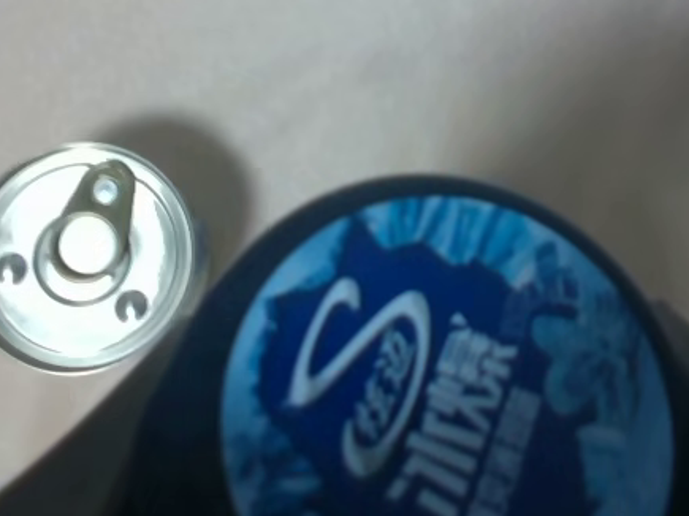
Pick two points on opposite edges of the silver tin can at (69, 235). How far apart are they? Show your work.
Actual size ~ 6.4 cm
Edges: (32, 161), (129, 355)
Size in the image = sqrt((129 - 32)**2 + (355 - 161)**2) = 217 px
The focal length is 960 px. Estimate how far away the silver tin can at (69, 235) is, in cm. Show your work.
Depth = focal length * actual size / size in the image = 960 * 6.4 / 217 = 28.3 cm
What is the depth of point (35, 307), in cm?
27.8
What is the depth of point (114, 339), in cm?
27.7
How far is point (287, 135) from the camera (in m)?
0.32
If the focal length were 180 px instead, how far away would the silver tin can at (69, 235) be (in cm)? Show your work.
Depth = focal length * actual size / size in the image = 180 * 6.4 / 217 = 5.3 cm
